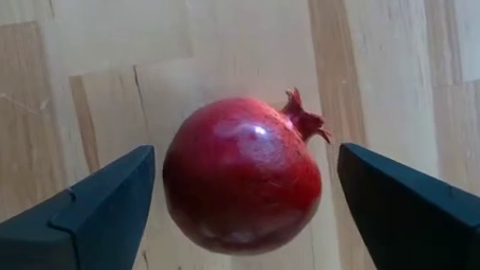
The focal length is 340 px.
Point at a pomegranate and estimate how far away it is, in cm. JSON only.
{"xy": [243, 175], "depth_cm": 9.6}
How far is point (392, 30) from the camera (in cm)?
12.9
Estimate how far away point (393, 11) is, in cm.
12.8
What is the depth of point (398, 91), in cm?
13.2
